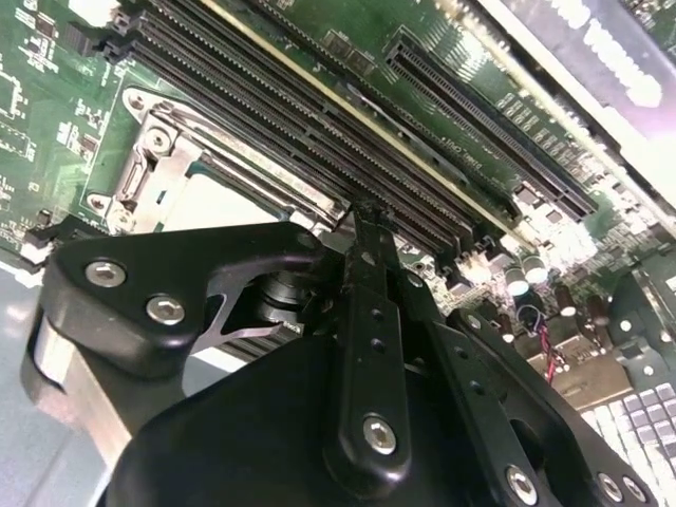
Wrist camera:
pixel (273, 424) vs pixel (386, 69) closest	pixel (273, 424)
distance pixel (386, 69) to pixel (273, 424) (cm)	10.8
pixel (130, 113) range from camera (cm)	14.8
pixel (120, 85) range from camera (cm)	14.1
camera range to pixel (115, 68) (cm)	13.8
